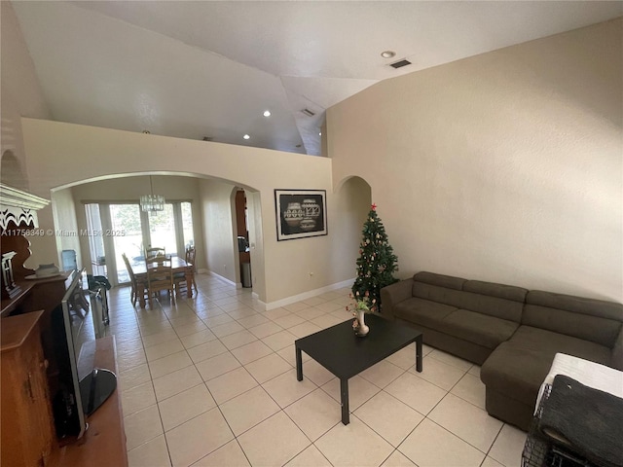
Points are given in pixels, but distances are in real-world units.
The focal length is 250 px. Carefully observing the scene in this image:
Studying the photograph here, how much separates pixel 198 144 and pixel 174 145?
313 millimetres

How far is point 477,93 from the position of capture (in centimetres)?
312

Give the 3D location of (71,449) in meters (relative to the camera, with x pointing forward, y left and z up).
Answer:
(1.37, 1.30, -1.17)

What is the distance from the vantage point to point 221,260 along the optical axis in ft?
21.7

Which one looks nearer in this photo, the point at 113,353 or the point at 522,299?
the point at 113,353

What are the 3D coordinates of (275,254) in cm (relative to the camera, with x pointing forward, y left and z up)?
(453, 64, -37)

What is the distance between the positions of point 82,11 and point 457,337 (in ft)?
18.2

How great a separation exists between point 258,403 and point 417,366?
1649 mm

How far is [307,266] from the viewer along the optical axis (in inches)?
196

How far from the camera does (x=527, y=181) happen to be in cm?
287

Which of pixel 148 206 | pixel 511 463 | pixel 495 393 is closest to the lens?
pixel 511 463

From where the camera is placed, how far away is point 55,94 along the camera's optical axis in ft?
12.5

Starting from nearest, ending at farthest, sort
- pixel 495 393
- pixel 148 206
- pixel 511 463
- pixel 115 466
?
pixel 115 466 < pixel 511 463 < pixel 495 393 < pixel 148 206

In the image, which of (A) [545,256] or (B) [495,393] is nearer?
(B) [495,393]

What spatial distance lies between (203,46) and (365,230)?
3486 millimetres

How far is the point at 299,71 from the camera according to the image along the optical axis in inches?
154

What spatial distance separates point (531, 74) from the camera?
272 cm

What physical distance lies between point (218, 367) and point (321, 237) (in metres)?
2.96

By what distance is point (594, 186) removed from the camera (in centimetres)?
251

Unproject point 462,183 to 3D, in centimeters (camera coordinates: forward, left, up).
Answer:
(338, -202, 67)

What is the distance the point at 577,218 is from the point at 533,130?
40.6 inches

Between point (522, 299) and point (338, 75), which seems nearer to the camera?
point (522, 299)

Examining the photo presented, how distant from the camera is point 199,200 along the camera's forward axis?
7.38 metres
